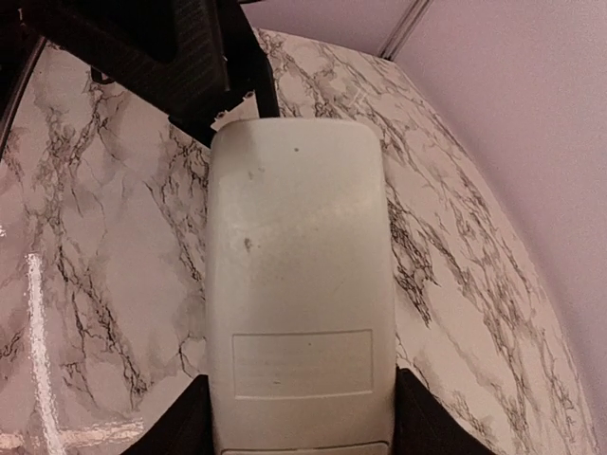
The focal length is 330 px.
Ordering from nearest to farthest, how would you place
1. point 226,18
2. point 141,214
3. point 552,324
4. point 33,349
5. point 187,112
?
point 187,112 < point 226,18 < point 33,349 < point 141,214 < point 552,324

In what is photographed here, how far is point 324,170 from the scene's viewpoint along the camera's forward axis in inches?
3.67

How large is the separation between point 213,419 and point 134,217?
207mm

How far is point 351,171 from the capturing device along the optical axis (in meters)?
0.094

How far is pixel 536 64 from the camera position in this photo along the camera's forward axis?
0.432 m

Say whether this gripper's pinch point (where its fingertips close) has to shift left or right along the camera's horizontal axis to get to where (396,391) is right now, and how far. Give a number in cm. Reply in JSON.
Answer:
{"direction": "right", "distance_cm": 2.6}

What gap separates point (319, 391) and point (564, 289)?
1.923 ft

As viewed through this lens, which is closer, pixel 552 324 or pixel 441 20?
pixel 552 324

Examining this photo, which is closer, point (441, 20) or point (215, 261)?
point (215, 261)

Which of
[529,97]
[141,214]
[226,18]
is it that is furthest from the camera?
[529,97]

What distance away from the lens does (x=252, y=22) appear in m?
0.565

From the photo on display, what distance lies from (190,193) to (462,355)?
1.037ft

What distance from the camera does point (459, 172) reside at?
505 millimetres

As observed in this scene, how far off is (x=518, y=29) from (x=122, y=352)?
29.63 inches

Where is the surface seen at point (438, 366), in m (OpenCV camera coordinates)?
(0.139, 0.137, 0.278)

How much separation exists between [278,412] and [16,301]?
0.699ft

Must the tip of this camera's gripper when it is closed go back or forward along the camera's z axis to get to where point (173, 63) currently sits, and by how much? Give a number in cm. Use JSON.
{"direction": "back", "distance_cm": 2.6}

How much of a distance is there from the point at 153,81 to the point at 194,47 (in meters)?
0.013

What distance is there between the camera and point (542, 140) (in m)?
0.452

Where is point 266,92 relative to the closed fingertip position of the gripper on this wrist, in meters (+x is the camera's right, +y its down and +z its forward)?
(-0.018, -0.119, 0.064)

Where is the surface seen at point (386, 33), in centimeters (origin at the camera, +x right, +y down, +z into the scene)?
(22.3, -47.4, 69.4)

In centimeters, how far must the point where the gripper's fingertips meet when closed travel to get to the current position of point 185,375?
13.8

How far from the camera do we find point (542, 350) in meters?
0.355

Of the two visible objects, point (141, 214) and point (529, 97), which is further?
point (529, 97)

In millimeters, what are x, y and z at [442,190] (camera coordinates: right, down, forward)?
(216, -52, 449)

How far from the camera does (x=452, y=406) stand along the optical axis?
258mm

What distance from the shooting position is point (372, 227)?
3.57 inches
